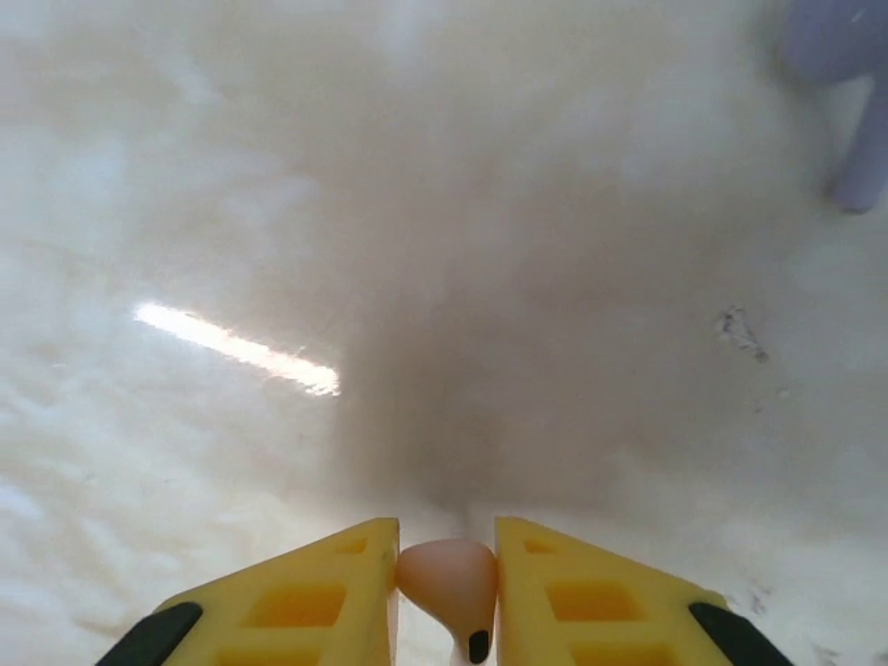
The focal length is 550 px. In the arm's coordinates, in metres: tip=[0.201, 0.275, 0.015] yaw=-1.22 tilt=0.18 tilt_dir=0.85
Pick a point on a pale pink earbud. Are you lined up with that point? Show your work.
Pale pink earbud: at (441, 566)
Spot straight below the gripper: (448, 545)
Error right in the image: about -0.001 m
Error up in the image: about -0.001 m
Image right, in the arm's axes = (cos(yaw), sin(yaw)) = (cos(-1.22), sin(-1.22)) = (0.344, -0.939)
Image up, in the arm's axes = (-sin(yaw), cos(yaw)) = (0.939, 0.344)
Move = error right * image right + error up * image up = -0.001 * (0.344, -0.939) + (-0.001) * (0.939, 0.344) = (-0.001, 0.001) m
Target = tip + move = (0.201, 0.275) + (-0.001, 0.001) = (0.200, 0.276) m
Length of the move = sqrt((-0.001)^2 + 0.001^2) = 0.001 m
Lined up (within 0.02 m)? 0.001 < 0.02, so yes
